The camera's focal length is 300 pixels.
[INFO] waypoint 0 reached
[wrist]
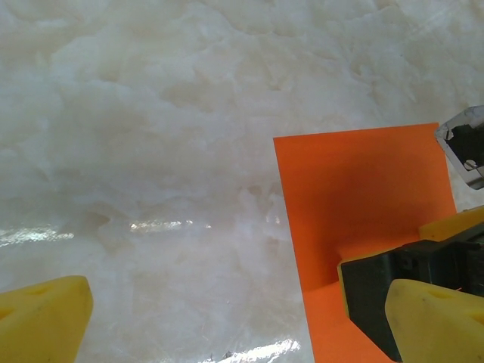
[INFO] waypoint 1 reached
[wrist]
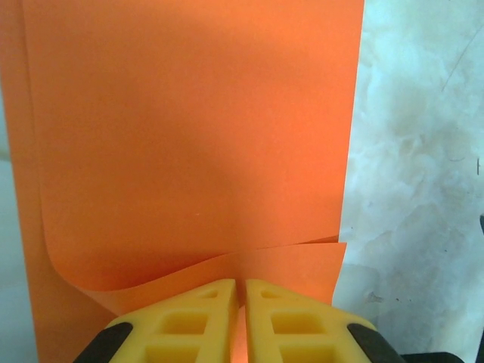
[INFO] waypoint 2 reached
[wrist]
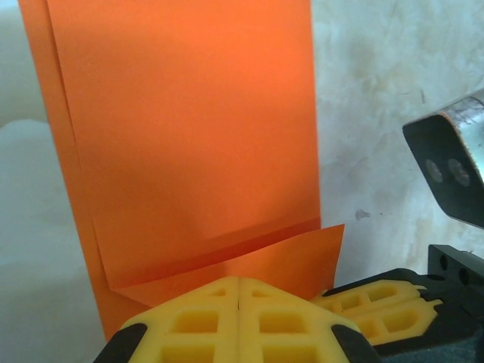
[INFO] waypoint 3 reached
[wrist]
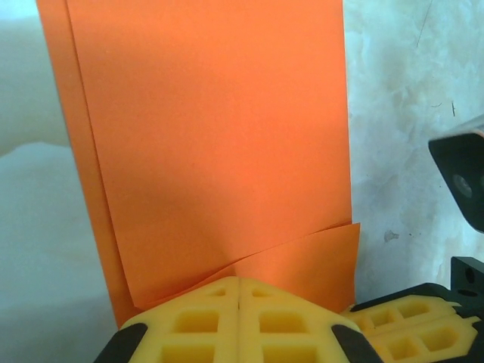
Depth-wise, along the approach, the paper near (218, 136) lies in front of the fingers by 1.4 cm.
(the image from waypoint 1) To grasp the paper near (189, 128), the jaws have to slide left.
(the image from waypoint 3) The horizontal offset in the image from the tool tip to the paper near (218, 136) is 0.6 cm to the left.
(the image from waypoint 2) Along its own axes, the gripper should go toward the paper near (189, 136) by 1.6 cm to the left and 4.4 cm up.
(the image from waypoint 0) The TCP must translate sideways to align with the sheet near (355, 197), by 9.1 cm to the right.
